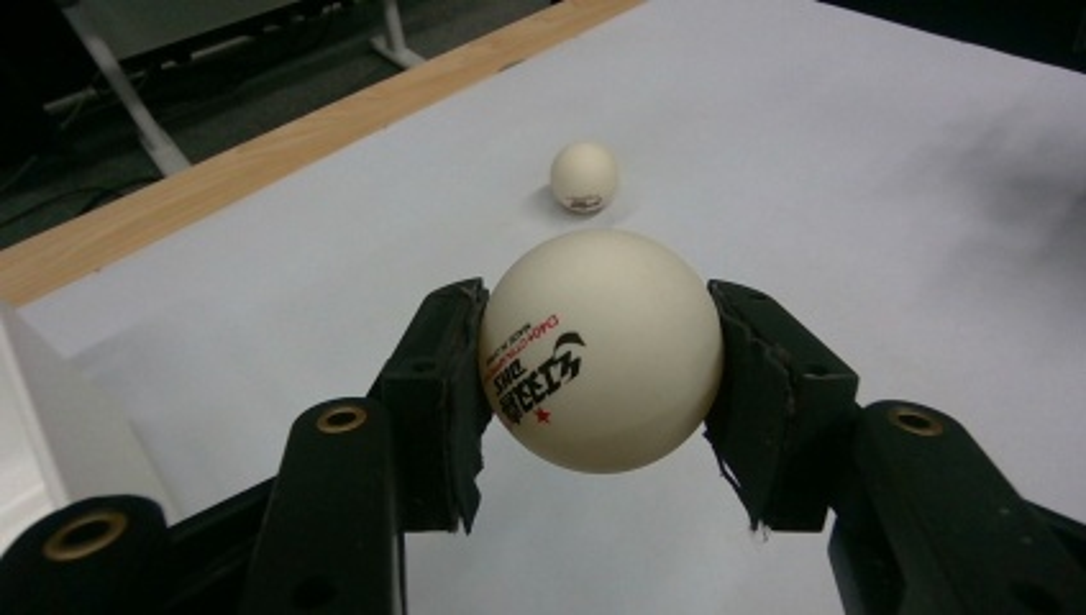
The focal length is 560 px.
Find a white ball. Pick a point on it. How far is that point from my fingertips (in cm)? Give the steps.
Where the fingertips would meet: at (590, 345), depth: about 11.4 cm
White ball: at (600, 342), depth: about 6.8 cm
Forward = object depth - fingertip depth = 6.8 - 11.4 = -4.6 cm
Right of the fingertips: about -0.3 cm
Down from the fingertips: about -0.3 cm
Distance = sqrt(forward^2 + right^2 + down^2) = sqrt((-4.6)^2 + (-0.3)^2 + (-0.3)^2) = 4.6 cm
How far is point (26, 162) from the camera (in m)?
1.486
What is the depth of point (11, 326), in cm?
17.5
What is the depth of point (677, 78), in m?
0.438
